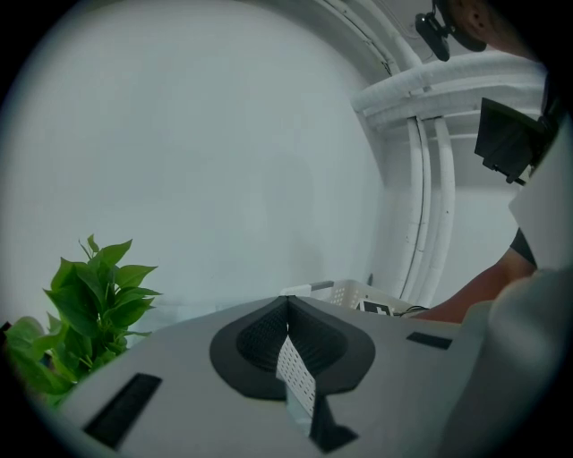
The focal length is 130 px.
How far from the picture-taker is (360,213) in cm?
81.9

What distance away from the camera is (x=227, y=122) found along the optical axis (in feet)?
1.259

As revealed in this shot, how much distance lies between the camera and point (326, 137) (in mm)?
603

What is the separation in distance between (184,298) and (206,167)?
0.463m

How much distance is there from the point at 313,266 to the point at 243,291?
1.178 feet

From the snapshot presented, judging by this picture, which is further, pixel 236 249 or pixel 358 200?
pixel 358 200

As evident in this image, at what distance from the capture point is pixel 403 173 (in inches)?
33.36

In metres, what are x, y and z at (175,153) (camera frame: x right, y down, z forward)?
(-0.349, -0.243, 0.324)

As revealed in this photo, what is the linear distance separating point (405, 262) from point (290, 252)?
700mm

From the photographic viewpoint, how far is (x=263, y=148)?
1.523 ft

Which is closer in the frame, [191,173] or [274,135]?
[191,173]

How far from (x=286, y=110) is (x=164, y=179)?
0.548 m

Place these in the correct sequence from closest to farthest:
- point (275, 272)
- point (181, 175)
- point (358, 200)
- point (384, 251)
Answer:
point (181, 175) → point (275, 272) → point (358, 200) → point (384, 251)

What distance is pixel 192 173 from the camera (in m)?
0.362

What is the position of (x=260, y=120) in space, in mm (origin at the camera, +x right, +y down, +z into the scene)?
(-99, -428, 437)

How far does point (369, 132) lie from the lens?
80.6 cm

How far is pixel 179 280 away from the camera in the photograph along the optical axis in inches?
14.95

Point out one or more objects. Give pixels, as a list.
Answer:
- plant (90, 304)
